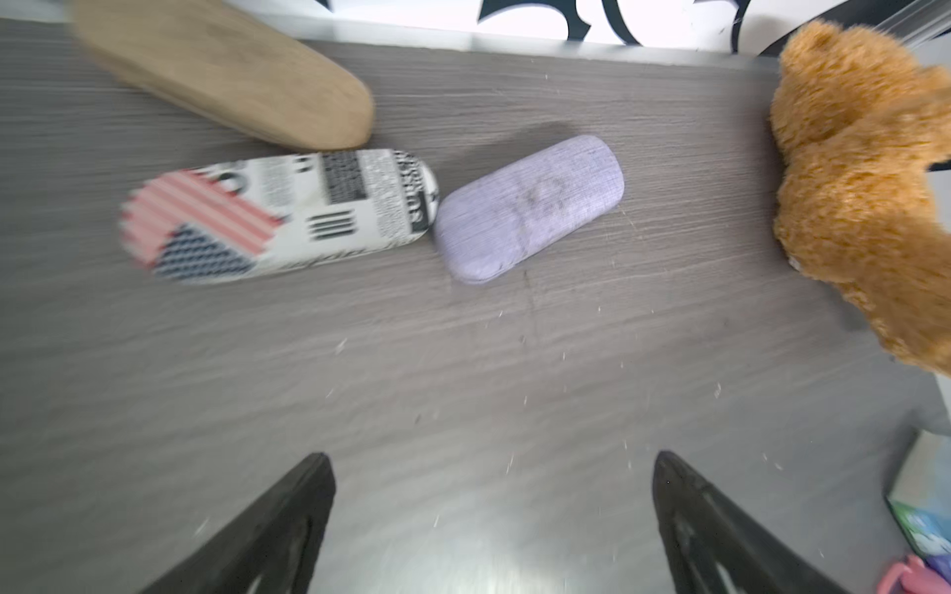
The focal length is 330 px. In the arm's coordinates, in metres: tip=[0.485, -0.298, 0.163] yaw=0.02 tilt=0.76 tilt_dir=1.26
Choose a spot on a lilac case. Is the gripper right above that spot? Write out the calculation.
Lilac case: pixel (506, 215)
Going straight down, the gripper lands at: (425, 415)
Error right in the image ≈ 0.043 m
Error up in the image ≈ 0.119 m
Image right, in the arm's axes = (cos(yaw), sin(yaw)) = (cos(0.02), sin(0.02)) = (1.000, 0.020)
Image up, in the arm's axes = (-sin(yaw), cos(yaw)) = (-0.020, 1.000)
Move = error right × image right + error up × image up = 0.043 × (1.000, 0.020) + 0.119 × (-0.020, 1.000) = (0.041, 0.120) m
Target = tip + move = (0.485, -0.298) + (0.041, 0.120) = (0.526, -0.178) m
Distance to move = √(0.041² + 0.120²) = 0.127 m
Lined up (within 0.02 m)? 0.127 ≥ 0.02, so no
